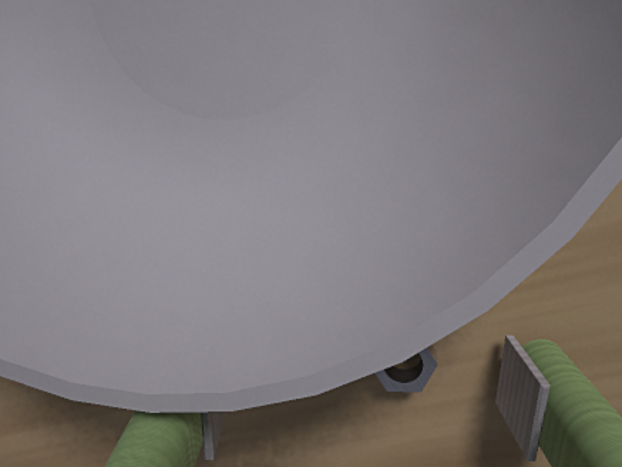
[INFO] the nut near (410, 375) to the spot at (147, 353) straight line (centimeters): 5.7
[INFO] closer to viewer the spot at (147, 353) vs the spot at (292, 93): spot at (147, 353)
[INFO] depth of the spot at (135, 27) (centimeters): 10.7
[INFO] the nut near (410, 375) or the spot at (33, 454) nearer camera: nut near (410, 375)
